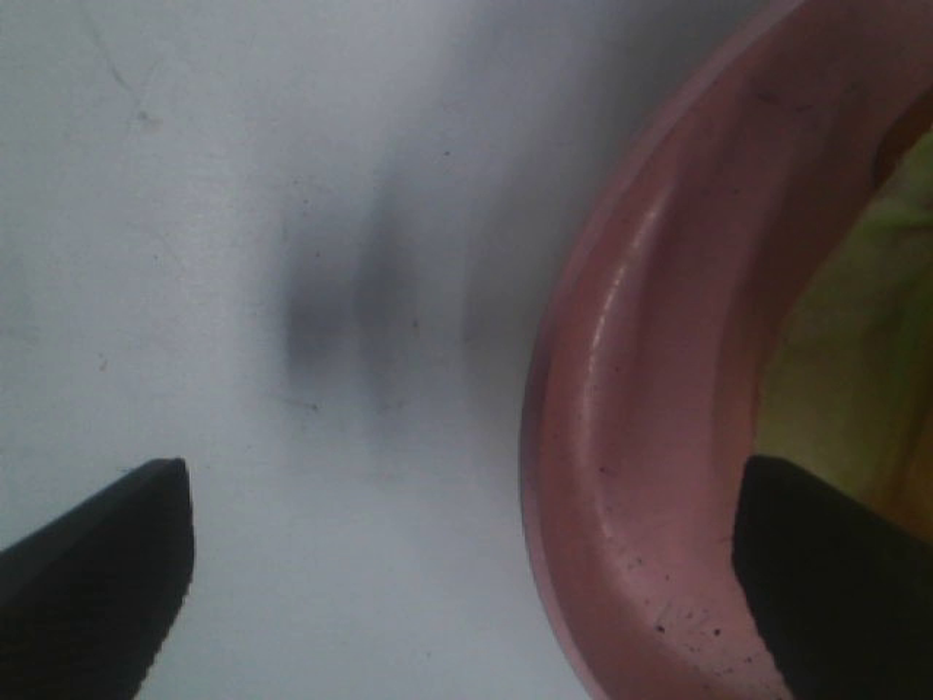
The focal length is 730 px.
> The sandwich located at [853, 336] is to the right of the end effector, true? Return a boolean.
true
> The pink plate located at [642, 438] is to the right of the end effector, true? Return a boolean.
true
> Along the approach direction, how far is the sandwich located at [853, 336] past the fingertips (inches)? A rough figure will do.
1 inch
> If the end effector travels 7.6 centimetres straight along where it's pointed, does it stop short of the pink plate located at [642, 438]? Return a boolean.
false
